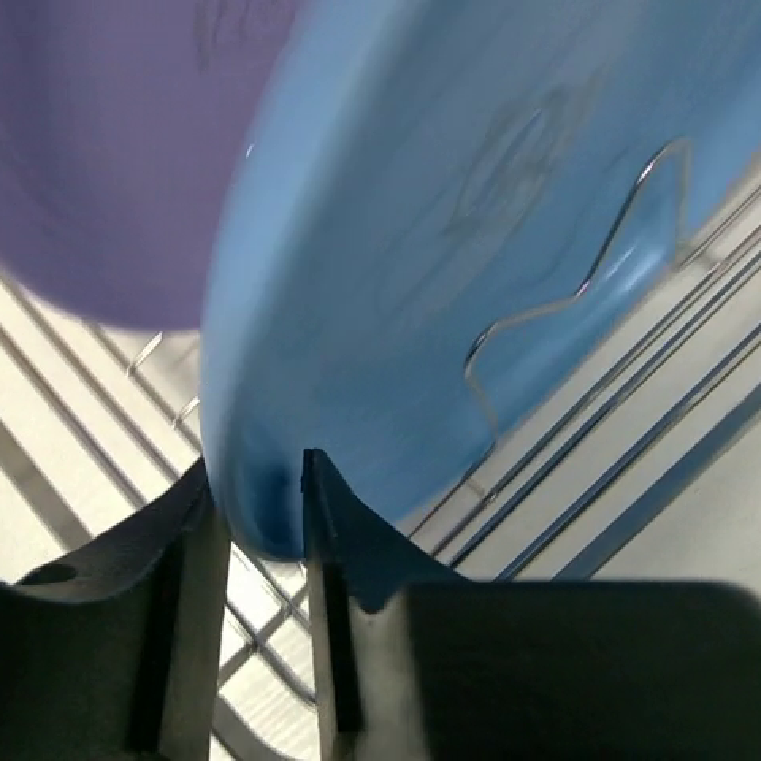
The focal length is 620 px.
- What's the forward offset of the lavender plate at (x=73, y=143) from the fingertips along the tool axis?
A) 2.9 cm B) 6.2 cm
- B)
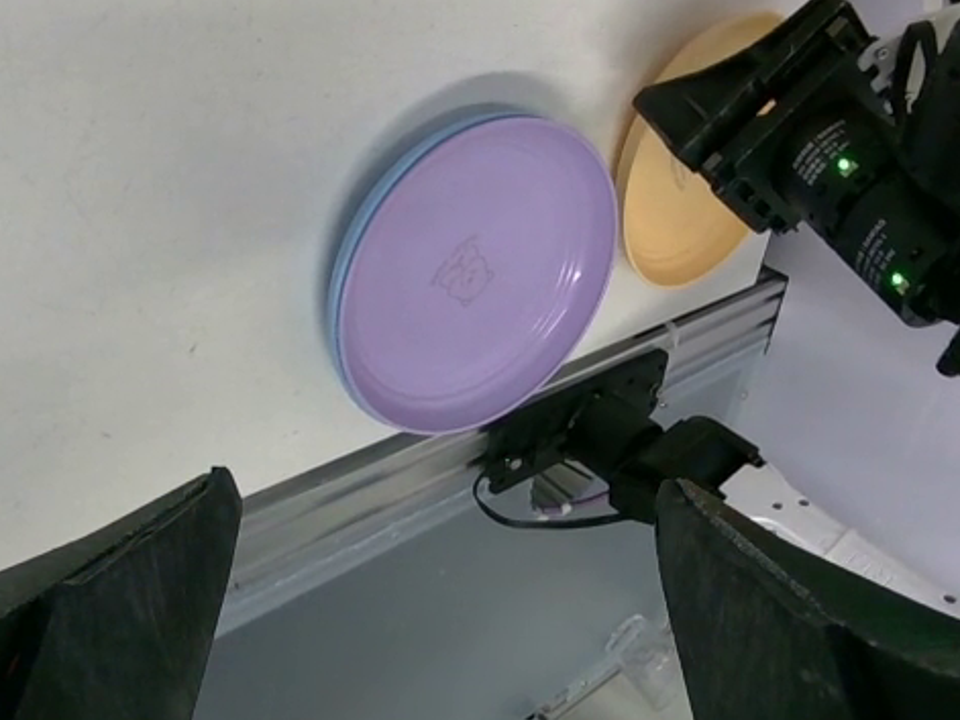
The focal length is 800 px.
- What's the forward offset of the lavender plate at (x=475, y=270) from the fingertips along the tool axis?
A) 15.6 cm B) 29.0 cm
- B)
